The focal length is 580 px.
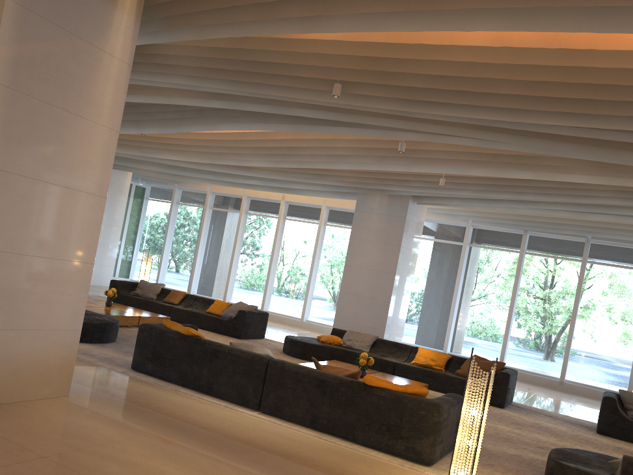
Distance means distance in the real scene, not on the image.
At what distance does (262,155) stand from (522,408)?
674cm

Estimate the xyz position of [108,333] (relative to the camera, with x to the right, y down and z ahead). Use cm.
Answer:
(-296, 137, 823)

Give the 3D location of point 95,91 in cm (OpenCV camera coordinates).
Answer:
(-194, -128, 522)

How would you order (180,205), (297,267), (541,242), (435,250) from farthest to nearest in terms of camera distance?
(180,205)
(297,267)
(435,250)
(541,242)

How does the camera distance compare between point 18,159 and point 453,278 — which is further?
point 453,278

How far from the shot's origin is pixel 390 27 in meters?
4.60

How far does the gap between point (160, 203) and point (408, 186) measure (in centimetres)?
1062

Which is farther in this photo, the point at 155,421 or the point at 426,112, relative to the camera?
the point at 426,112

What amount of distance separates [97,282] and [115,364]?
11.4 m

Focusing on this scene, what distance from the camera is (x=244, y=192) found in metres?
17.6

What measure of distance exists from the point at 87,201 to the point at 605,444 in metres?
7.07

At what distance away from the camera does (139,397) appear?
18.8 ft

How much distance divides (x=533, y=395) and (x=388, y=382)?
22.7 feet

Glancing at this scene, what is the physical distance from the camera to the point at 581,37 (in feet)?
16.9

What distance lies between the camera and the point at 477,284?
1421cm

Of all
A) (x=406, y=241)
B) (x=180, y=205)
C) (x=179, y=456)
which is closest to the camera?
(x=179, y=456)

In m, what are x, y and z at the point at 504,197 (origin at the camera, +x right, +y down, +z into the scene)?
(3.37, -0.71, 10.33)

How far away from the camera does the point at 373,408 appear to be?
5.34 meters

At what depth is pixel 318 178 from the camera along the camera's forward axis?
41.0 feet

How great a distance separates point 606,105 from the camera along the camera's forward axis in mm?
5620

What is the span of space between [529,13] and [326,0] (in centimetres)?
156

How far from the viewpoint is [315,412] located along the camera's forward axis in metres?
5.61
